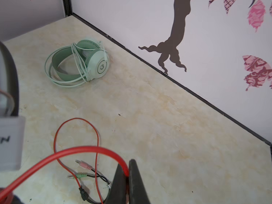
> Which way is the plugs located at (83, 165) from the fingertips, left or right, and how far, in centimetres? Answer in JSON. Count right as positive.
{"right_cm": -11.4}
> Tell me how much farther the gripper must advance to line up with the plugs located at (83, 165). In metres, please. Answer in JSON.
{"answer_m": 0.155}
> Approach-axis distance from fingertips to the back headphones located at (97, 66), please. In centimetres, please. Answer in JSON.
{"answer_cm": 36.7}
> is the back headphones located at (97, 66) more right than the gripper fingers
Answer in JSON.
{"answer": false}
